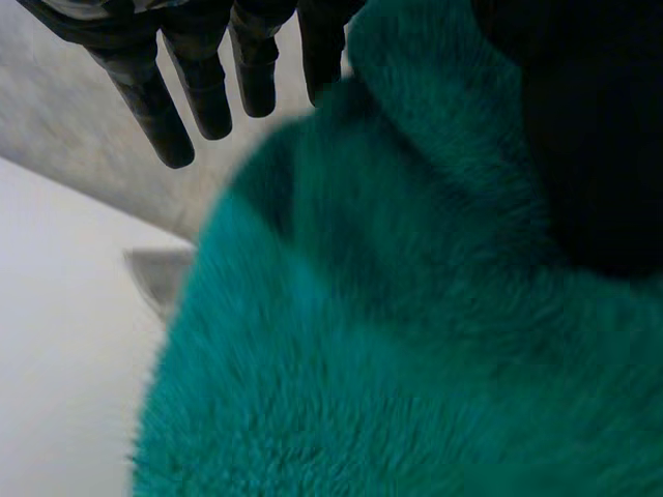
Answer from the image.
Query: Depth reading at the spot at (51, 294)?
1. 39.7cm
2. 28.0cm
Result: 1.
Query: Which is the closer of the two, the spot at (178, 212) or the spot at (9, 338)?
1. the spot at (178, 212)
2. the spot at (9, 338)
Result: 2.
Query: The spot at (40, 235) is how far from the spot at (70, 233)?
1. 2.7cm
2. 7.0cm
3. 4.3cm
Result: 1.
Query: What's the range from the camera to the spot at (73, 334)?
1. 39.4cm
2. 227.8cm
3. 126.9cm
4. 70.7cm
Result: 1.
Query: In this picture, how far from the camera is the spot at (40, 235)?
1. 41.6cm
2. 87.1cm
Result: 1.
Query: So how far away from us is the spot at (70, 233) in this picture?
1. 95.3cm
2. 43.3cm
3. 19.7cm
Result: 2.
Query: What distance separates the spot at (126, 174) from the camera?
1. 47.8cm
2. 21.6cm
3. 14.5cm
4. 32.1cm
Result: 1.
